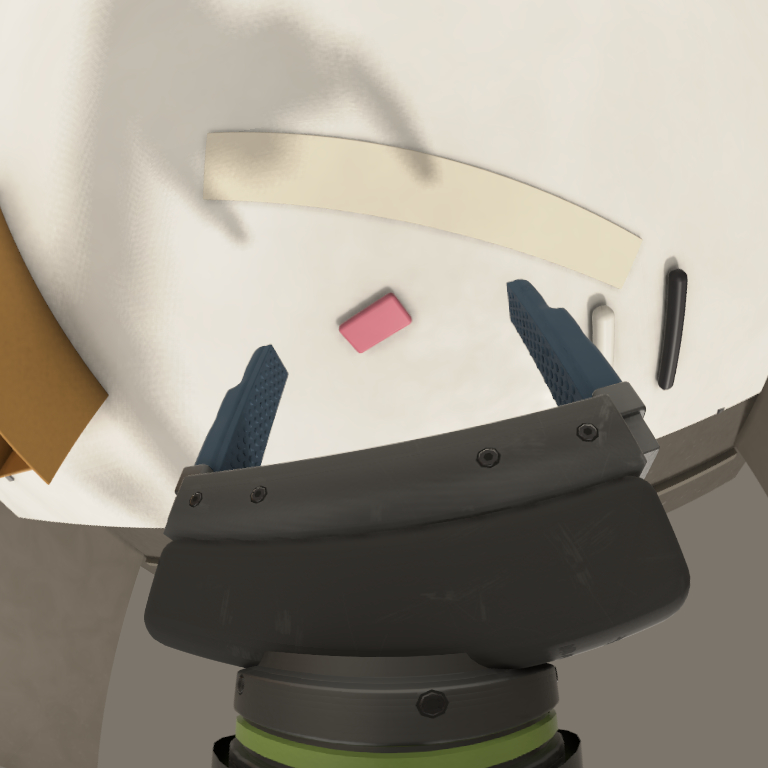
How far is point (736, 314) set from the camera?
21.3 centimetres

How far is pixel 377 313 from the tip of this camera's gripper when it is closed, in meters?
0.071

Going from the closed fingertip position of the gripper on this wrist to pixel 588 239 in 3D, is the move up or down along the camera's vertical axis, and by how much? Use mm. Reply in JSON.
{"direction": "up", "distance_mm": 73}

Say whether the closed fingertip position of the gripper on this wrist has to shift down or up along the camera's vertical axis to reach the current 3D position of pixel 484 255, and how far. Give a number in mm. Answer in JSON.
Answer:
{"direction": "up", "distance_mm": 58}

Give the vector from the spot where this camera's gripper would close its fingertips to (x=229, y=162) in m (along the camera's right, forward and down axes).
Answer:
(-0.094, 0.005, -0.107)

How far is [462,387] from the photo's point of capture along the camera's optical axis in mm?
269

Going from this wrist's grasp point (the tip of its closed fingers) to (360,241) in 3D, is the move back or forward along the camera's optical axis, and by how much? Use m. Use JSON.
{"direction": "forward", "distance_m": 0.044}

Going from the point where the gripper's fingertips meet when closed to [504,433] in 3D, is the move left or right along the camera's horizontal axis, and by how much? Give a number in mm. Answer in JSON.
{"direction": "right", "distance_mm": 22}

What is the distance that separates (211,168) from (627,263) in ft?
0.947

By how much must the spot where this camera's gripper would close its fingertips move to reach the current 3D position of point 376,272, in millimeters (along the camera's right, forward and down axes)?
(-7, 57, -47)

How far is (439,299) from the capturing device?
0.222 metres

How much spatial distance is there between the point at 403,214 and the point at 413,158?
1.37 inches

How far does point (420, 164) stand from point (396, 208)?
0.100 feet

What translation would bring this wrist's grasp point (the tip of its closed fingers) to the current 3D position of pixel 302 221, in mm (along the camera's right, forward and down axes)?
(-52, 35, -74)

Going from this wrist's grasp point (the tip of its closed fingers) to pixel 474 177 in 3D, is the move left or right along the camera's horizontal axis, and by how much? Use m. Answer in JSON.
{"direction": "right", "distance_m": 0.051}

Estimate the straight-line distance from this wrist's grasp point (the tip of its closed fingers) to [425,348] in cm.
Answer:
9.8

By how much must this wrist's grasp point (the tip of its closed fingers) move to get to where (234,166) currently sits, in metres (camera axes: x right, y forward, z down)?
(-0.091, 0.007, -0.104)

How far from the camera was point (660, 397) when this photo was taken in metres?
0.281

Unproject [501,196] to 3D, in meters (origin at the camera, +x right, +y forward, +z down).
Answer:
(0.070, 0.174, -0.112)

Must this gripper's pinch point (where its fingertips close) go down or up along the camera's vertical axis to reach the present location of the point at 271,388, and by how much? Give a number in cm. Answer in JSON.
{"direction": "down", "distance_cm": 2.7}
